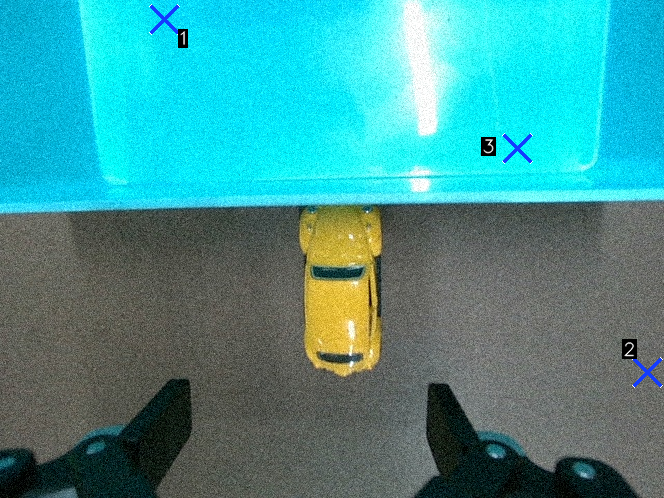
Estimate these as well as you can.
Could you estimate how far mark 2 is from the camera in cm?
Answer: 24.4
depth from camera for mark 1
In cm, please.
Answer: 23.7
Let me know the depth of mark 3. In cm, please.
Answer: 23.0
